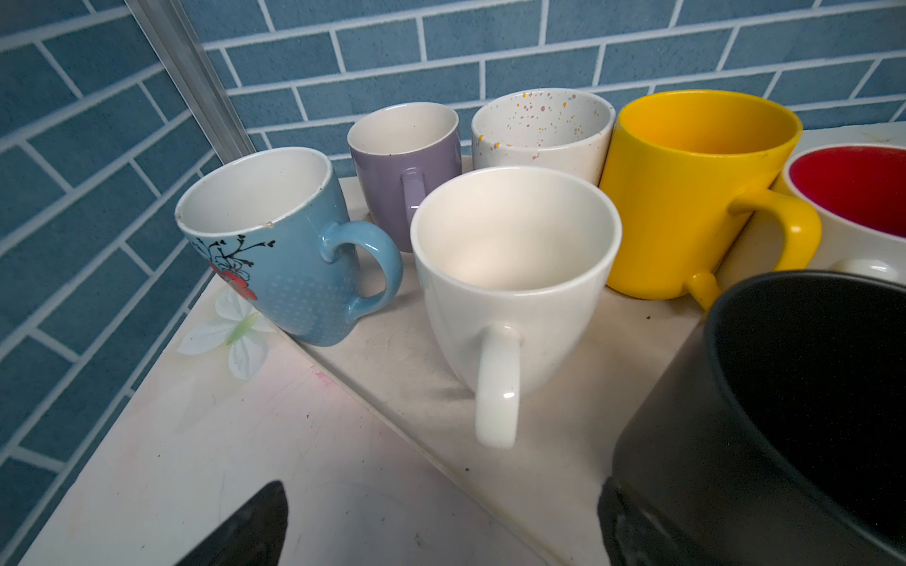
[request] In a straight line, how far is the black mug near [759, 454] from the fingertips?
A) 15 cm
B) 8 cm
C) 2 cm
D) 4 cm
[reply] B)
